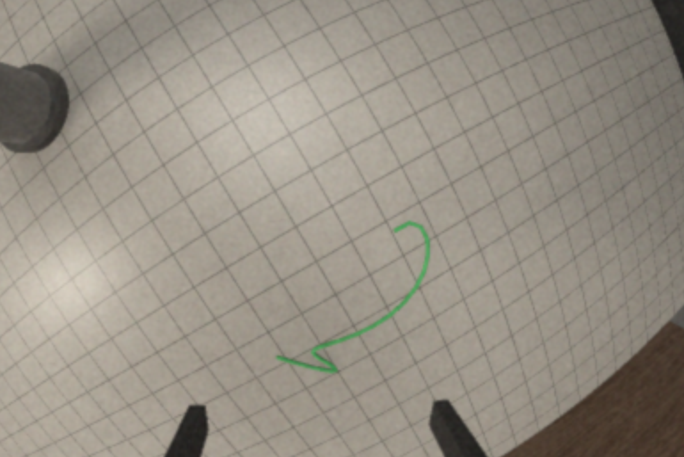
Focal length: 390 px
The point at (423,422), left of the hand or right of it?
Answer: right
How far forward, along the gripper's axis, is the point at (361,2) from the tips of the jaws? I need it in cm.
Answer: ~20.9 cm
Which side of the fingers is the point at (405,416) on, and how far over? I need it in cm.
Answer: 11.1 cm to the right
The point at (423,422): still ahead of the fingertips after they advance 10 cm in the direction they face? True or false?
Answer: true
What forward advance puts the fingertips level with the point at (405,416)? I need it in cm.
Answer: ~20.4 cm
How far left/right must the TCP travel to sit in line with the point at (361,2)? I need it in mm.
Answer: 50 mm to the right
